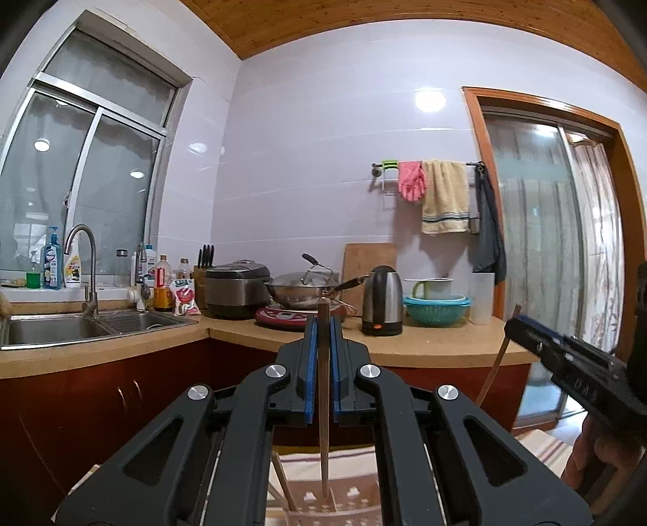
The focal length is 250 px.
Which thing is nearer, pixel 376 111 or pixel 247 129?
pixel 376 111

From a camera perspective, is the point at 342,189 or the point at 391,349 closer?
the point at 391,349

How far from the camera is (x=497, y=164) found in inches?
47.47

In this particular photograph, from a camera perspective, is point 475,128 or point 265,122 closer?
point 475,128

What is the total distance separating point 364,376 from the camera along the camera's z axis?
0.077m

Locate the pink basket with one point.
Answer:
(324,502)

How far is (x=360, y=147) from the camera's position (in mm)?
1269

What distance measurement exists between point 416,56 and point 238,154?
1431mm

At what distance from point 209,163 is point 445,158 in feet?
4.976

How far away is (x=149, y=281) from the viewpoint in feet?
3.257

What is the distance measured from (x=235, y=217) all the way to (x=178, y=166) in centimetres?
51.6

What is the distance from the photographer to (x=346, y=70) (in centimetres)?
132.1

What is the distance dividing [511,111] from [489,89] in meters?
0.227

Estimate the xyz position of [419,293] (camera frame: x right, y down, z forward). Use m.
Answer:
(0.386, 0.129, 0.958)

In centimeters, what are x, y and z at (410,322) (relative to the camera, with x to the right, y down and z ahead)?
(36.1, 25.8, 98.4)

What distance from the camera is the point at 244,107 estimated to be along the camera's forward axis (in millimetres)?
1595

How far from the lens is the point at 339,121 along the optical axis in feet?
4.327

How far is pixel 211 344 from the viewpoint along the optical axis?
843 mm
